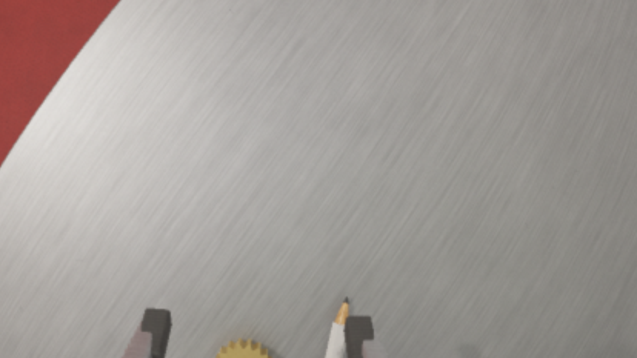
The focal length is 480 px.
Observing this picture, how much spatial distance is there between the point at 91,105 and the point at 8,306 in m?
0.128

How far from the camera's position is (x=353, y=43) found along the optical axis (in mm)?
261

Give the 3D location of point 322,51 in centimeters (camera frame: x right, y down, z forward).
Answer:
(0.3, -7.0, 25.9)

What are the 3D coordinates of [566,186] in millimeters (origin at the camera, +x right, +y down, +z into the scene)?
(153, 5, 269)

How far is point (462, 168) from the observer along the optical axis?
0.862 feet

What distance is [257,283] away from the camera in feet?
0.810

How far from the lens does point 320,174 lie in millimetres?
254

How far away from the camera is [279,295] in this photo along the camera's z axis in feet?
0.812

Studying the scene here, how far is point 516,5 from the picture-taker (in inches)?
10.82

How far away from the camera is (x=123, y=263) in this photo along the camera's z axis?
240 mm

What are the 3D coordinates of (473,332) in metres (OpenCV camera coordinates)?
(0.089, 0.087, 0.257)

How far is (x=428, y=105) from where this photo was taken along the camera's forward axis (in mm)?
263

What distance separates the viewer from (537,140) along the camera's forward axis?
269 mm
